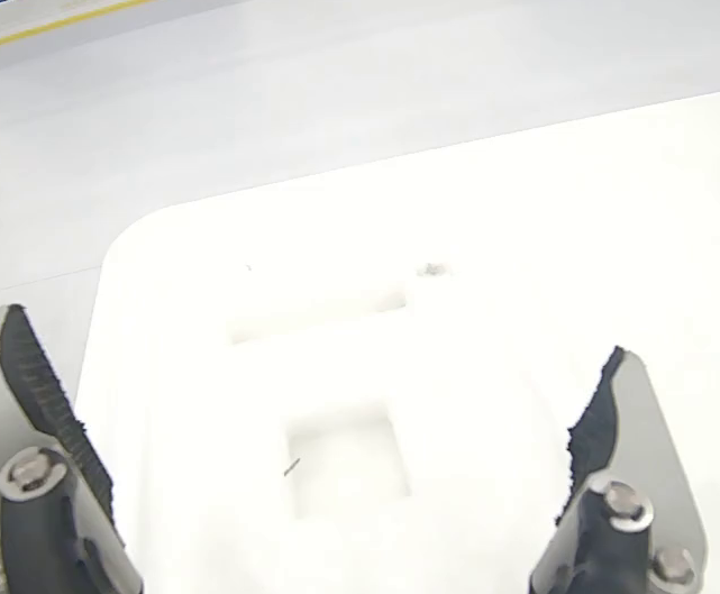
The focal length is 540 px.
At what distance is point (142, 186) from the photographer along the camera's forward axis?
1506mm

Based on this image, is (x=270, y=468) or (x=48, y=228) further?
(x=48, y=228)

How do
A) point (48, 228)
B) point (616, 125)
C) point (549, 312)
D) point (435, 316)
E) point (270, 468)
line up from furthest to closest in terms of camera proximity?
point (48, 228) → point (616, 125) → point (549, 312) → point (435, 316) → point (270, 468)

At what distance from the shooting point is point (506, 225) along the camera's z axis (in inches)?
13.60

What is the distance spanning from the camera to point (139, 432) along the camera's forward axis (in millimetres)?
215

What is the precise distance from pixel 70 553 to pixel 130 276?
0.23m

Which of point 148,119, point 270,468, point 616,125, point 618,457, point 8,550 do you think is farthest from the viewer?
point 148,119

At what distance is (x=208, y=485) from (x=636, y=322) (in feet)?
0.75

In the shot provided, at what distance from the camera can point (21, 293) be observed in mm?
1303

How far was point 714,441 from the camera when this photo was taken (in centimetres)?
24.1

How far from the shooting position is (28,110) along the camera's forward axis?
1.92m

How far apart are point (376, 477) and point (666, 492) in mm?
134

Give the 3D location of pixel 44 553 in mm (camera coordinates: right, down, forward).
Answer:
(-45, 37, 71)

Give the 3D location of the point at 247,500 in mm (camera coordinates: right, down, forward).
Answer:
(-44, 80, 206)

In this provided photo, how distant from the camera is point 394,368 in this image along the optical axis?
0.790 ft

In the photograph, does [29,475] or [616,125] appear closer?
[29,475]

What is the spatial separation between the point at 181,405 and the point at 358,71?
168.2 cm

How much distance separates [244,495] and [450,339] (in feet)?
0.37

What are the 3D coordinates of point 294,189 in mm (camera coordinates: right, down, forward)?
(-48, -79, 396)

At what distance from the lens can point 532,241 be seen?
1.092 feet

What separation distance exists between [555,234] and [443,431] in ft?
0.57

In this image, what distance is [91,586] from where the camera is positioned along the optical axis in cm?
6.9

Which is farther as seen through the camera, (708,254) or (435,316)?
(708,254)
